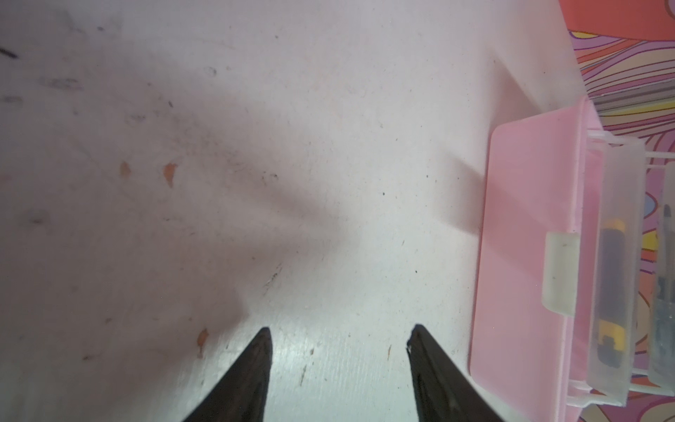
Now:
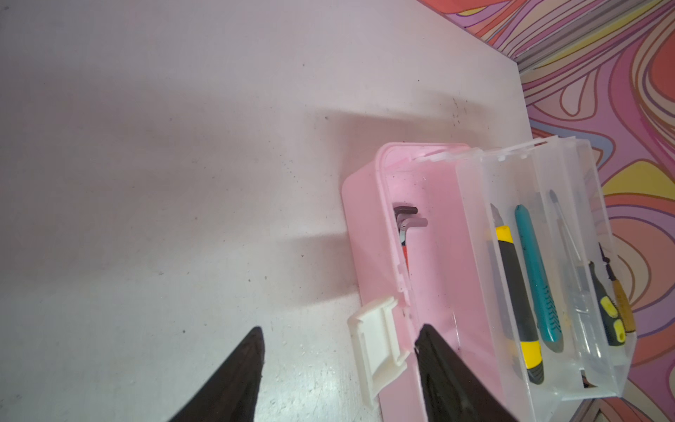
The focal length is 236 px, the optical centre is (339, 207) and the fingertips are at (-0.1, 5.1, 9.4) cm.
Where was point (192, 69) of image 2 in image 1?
out of view
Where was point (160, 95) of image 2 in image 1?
out of view
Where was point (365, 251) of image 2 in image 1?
[514, 197]
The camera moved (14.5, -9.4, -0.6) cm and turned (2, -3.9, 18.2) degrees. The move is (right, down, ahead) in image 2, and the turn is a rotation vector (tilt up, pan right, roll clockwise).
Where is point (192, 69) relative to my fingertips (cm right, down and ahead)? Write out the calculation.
Match in image 1: out of view, so can't triangulate
Estimated depth ≈ 19.2 cm
Right of the camera ≈ -12.0 cm
Down from the camera ≈ -10.5 cm
From the fingertips = (right, down, depth) − fingertips = (-12.0, -10.5, 19.2) − (-0.1, 5.1, 9.4) = (-11.9, -15.6, 9.8) cm
If I closed now, would that point be between the fingertips? no
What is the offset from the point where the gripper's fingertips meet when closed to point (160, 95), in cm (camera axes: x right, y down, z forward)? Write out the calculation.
Match in image 1: out of view, so can't triangulate
Estimated depth ≈ 17.8 cm
Right of the camera ≈ -13.6 cm
Down from the camera ≈ -7.9 cm
From the fingertips = (right, down, depth) − fingertips = (-13.6, -7.9, 17.8) − (-0.1, 5.1, 9.4) = (-13.5, -13.0, 8.4) cm
If I closed now, would that point be between the fingertips? no
